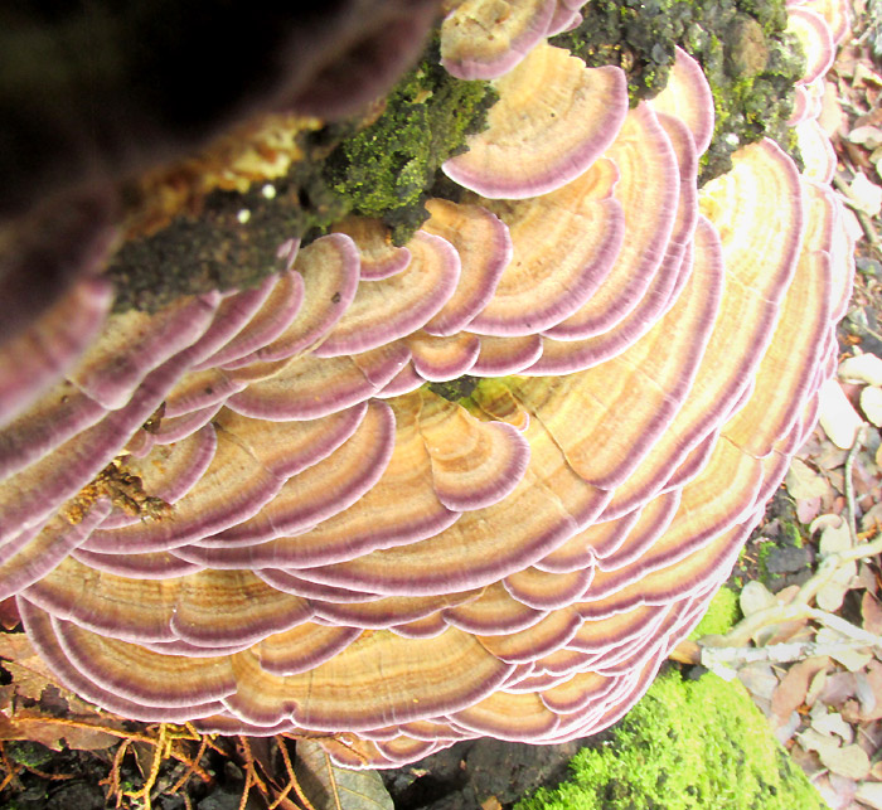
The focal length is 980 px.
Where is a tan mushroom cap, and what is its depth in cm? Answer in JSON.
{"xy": [641, 222], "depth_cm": 22.7}
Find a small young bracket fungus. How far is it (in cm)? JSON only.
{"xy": [542, 126], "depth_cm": 21.0}
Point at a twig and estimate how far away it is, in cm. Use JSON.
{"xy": [771, 654], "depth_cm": 47.3}
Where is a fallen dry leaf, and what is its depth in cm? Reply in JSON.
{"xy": [837, 415], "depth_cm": 52.5}
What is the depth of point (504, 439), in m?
0.244
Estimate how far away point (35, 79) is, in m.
0.113
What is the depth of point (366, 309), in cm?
20.3
